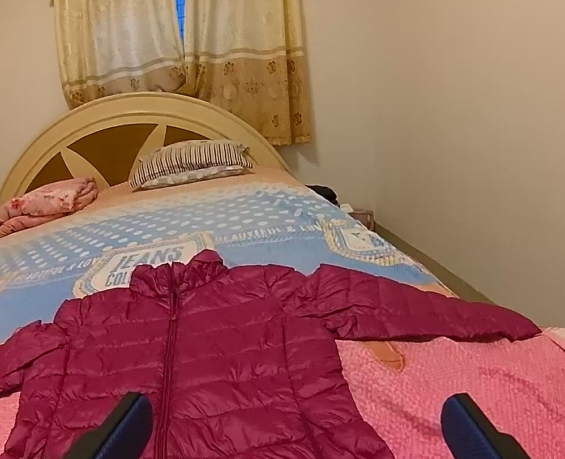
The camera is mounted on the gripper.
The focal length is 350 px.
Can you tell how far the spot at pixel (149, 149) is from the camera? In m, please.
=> 1.90 m
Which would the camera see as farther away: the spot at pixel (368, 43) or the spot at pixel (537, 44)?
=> The spot at pixel (368, 43)
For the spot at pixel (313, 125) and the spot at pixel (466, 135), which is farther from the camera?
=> The spot at pixel (313, 125)
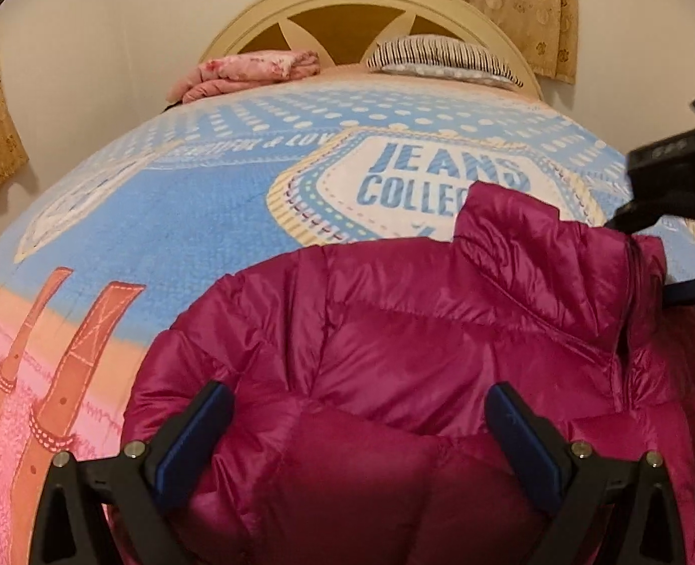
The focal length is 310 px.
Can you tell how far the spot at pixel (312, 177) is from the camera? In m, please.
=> 0.29 m
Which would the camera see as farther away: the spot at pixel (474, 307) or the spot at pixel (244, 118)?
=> The spot at pixel (244, 118)
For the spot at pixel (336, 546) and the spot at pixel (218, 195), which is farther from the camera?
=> The spot at pixel (218, 195)
